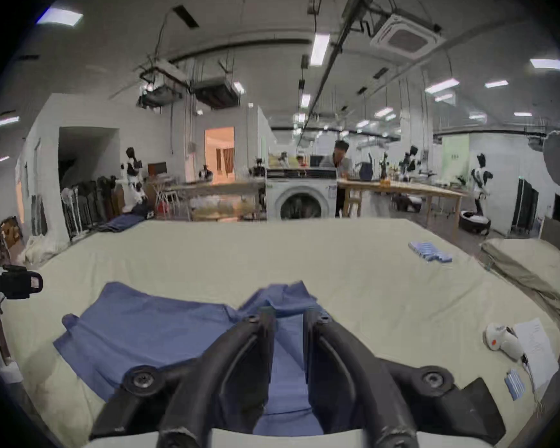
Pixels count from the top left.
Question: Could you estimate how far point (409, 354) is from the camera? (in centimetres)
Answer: About 21.4 centimetres

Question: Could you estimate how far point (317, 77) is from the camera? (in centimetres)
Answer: About 640.1 centimetres

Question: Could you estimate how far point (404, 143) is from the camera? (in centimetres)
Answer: About 514.4 centimetres

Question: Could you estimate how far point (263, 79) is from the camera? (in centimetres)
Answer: About 667.9 centimetres

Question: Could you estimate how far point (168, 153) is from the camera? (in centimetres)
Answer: About 521.5 centimetres

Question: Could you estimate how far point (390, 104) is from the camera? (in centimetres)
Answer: About 539.6 centimetres

